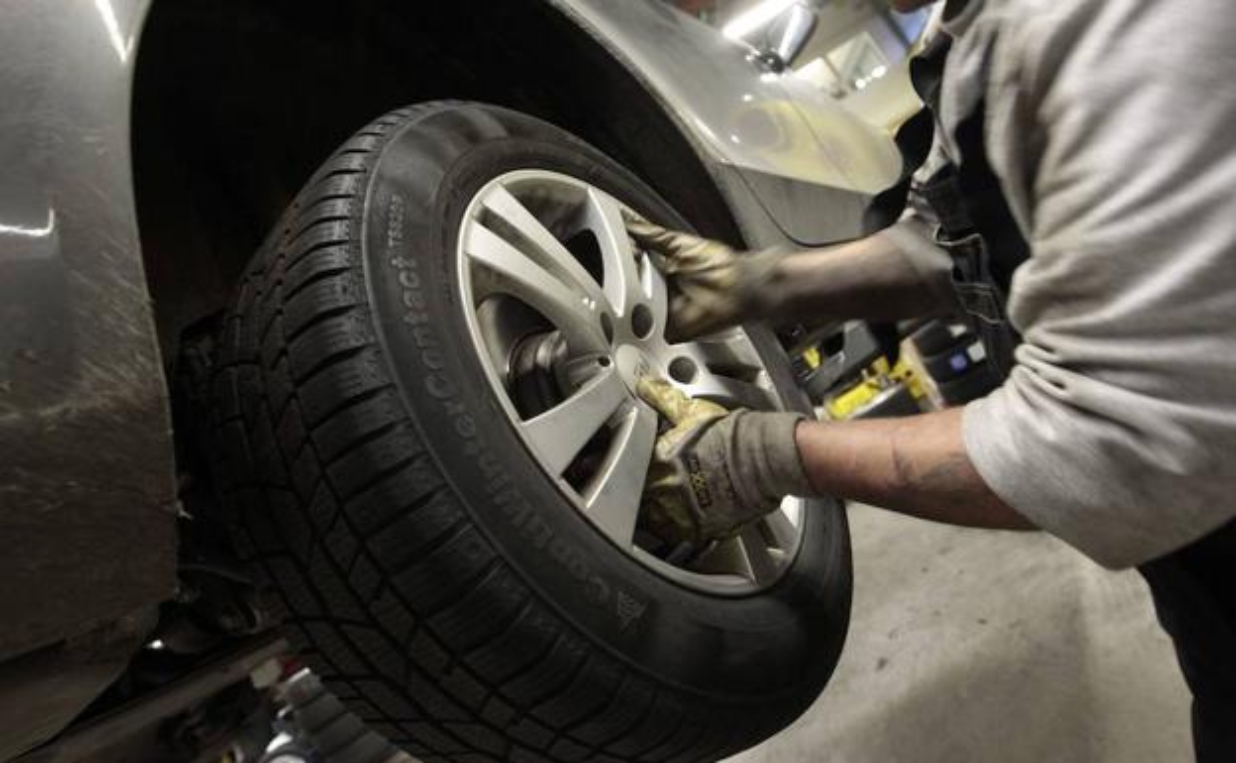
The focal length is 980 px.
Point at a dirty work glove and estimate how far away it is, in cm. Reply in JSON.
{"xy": [716, 468], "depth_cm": 92.8}
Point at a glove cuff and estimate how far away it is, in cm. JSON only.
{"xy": [767, 456], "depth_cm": 92.8}
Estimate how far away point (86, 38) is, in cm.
67.0
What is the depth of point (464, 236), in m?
0.885
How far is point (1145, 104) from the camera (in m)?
0.632
